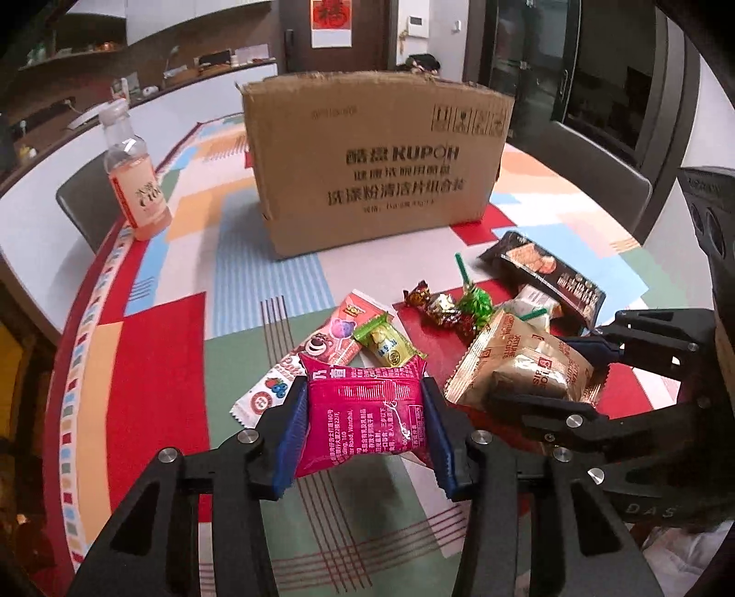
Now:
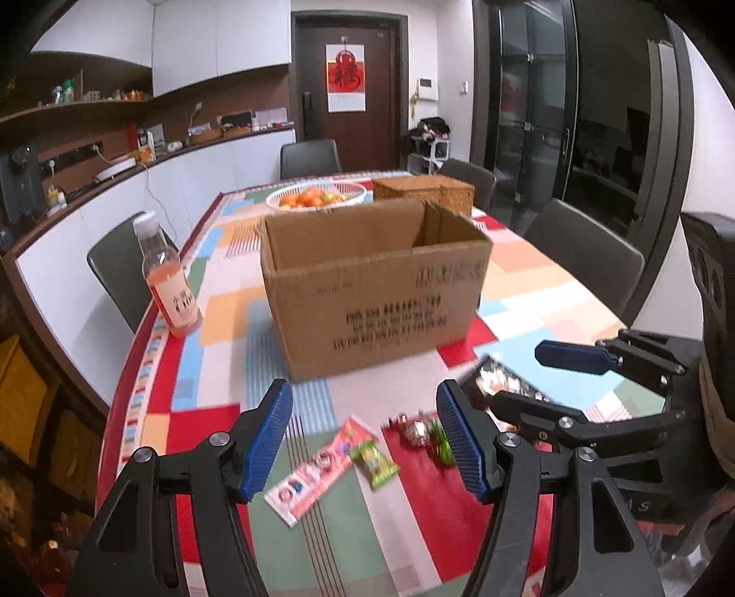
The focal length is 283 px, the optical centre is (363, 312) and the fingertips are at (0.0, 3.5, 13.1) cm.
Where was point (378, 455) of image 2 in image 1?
[396, 335]
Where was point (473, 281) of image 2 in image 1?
[493, 141]
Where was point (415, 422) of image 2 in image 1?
[440, 295]
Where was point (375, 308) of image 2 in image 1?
[383, 149]
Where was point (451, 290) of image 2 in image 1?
[470, 144]
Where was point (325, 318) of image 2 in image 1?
[321, 156]
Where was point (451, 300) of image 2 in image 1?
[469, 159]
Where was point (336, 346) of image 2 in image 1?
[331, 200]
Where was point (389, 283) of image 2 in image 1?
[401, 116]
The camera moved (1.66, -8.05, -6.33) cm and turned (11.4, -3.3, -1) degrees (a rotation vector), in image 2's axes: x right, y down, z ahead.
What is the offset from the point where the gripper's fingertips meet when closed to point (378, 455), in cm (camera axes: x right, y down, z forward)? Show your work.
In image 1: (396, 335)
Lens distortion: too large to triangulate
Depth by eye ≈ 23.8 cm
Right of the camera ≈ 1.4 cm
Down from the camera ≈ 13.2 cm
Offset = (right, down, depth) − fingertips = (1.4, 13.2, 23.8) − (0.0, 3.5, 13.1) = (1.4, 9.7, 10.7) cm
If I closed now, would that point be between the fingertips? no
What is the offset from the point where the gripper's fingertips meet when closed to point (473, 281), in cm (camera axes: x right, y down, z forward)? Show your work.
In image 1: (493, 141)
Lens distortion: too large to triangulate
Depth by eye ≈ 28.8 cm
Right of the camera ≈ 11.9 cm
Down from the camera ≈ -3.3 cm
Offset = (right, down, depth) − fingertips = (11.9, -3.3, 28.8) − (0.0, 3.5, 13.1) = (11.9, -6.8, 15.7) cm
If I closed now, would that point be between the fingertips? no
